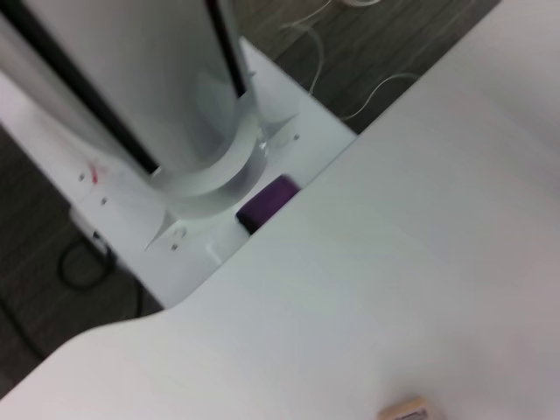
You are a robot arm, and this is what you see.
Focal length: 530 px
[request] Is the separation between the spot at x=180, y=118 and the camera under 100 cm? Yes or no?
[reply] yes
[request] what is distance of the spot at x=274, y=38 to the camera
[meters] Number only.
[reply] 1.208
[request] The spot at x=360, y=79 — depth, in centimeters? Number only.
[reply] 116.1
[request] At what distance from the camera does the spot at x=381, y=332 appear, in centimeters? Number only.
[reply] 24.8
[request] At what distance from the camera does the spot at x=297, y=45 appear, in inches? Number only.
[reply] 47.2
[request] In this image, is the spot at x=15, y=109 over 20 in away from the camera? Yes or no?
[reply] yes
